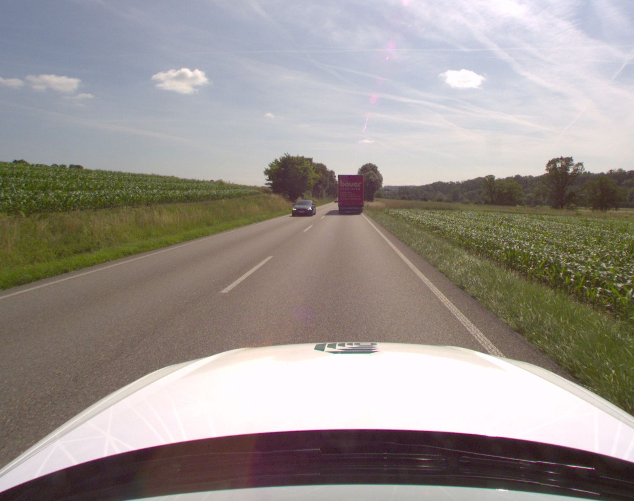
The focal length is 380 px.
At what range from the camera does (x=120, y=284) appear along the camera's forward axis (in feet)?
24.4

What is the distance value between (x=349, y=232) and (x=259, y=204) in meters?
27.8

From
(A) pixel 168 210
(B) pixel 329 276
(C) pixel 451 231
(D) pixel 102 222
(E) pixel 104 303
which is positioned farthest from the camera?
(A) pixel 168 210

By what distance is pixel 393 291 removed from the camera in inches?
249

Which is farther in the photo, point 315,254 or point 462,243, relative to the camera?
point 462,243

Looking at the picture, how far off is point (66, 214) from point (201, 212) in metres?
9.67

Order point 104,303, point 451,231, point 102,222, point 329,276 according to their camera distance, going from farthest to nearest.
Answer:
1. point 451,231
2. point 102,222
3. point 329,276
4. point 104,303

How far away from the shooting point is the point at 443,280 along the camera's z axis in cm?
704

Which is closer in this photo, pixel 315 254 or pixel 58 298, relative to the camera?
pixel 58 298

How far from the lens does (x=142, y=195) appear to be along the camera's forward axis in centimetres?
2228

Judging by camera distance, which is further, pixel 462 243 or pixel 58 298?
pixel 462 243

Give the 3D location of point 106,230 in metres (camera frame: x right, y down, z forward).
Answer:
(-7.72, -0.81, 14.68)

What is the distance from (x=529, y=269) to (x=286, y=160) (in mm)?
57166

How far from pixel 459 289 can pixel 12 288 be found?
25.7 ft

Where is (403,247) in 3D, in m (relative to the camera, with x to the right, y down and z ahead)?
(2.66, -0.10, 11.67)

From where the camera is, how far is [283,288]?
669 centimetres

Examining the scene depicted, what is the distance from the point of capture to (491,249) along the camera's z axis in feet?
40.8

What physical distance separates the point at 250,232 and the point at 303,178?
155 feet

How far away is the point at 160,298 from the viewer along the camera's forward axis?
6255 millimetres

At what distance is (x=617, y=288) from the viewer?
6.62 m

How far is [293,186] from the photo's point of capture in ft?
213

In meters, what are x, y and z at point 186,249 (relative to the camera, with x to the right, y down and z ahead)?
(-4.00, -0.07, 12.23)

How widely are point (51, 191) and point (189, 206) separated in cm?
861
